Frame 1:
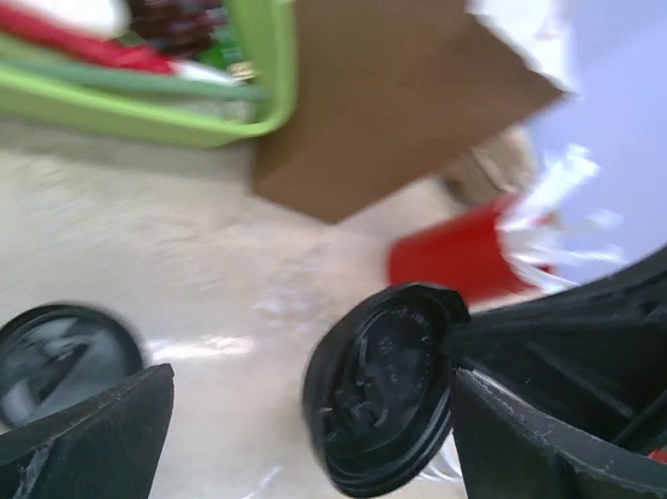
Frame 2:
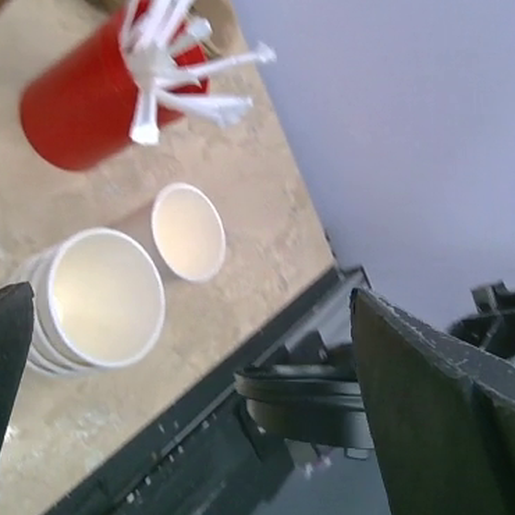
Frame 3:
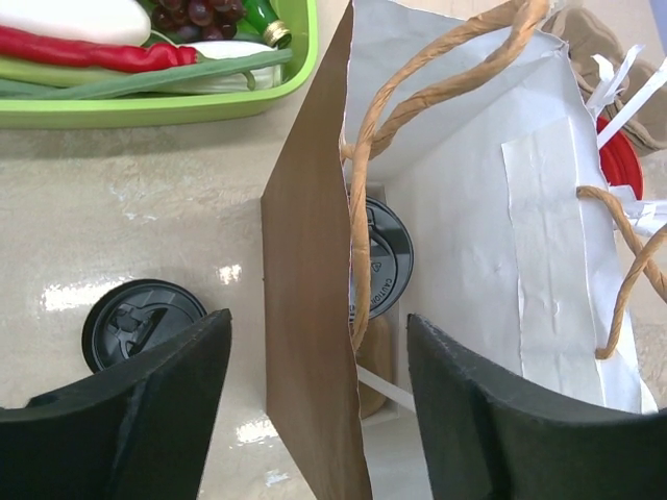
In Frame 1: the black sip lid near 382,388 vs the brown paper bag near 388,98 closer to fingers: The black sip lid
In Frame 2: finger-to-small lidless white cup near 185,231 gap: 36.0cm
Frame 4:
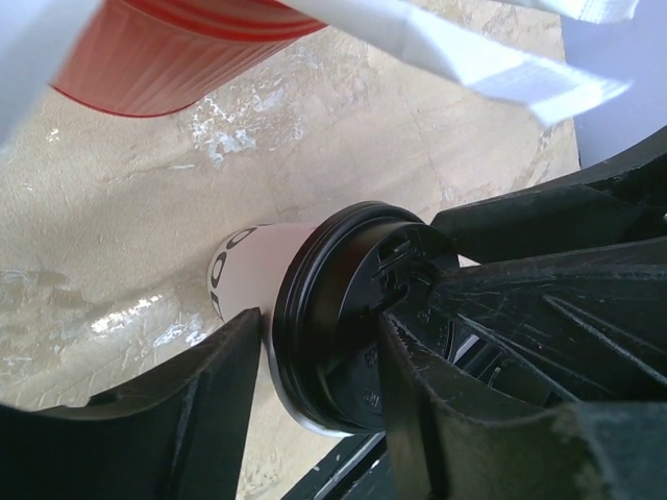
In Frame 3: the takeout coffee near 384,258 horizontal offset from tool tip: 3.8cm to the right
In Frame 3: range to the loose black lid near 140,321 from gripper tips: 24.2cm
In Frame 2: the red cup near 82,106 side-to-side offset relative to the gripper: 10.6cm to the left
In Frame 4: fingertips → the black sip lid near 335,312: 2.1cm
